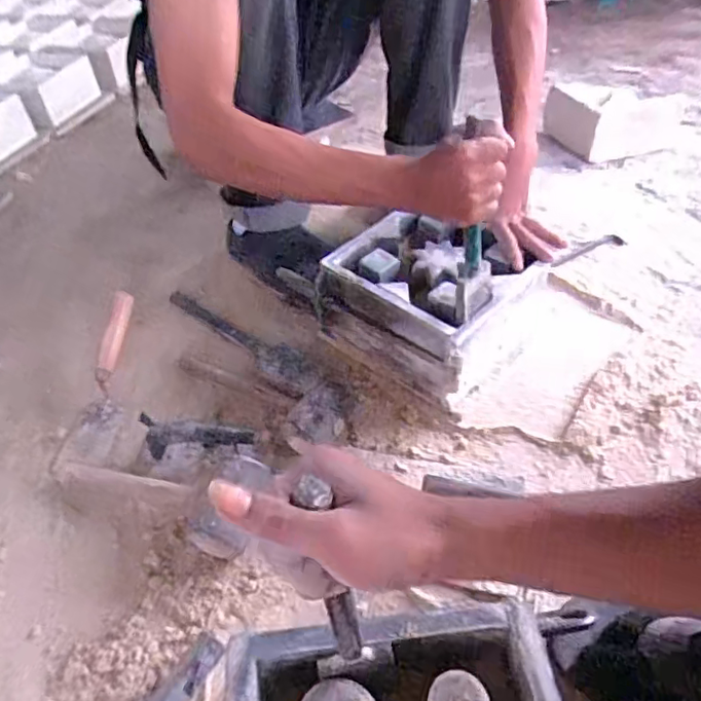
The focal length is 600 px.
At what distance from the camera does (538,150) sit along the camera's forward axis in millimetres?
1122

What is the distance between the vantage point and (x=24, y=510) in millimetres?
729

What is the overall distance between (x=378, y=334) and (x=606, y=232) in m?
0.469

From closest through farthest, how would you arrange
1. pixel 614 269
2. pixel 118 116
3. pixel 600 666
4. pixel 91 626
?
pixel 600 666 → pixel 91 626 → pixel 614 269 → pixel 118 116

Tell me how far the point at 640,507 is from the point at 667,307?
2.122 feet

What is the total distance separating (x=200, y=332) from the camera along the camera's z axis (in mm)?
915

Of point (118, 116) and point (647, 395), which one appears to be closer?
point (647, 395)

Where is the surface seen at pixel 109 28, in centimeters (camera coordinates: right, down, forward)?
(-60.4, -80.7, 151.3)

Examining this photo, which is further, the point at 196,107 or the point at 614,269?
the point at 614,269

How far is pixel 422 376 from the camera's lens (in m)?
0.771

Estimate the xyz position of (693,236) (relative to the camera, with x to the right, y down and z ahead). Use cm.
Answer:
(55.5, -18.4, 97.8)

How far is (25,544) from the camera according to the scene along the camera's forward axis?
695mm

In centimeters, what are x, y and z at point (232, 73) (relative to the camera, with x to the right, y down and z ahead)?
(-11.9, -28.0, 61.1)

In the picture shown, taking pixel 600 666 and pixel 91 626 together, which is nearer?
pixel 600 666

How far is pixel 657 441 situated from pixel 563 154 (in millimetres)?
636

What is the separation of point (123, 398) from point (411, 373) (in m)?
0.388

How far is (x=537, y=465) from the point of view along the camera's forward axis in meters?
0.704

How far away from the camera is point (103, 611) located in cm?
62.2

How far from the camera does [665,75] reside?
147.4cm

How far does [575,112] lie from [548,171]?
13.6 cm

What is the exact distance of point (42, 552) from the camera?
68.6 centimetres

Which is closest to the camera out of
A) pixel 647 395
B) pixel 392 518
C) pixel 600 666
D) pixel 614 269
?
pixel 392 518

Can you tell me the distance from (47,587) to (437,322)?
0.514 m
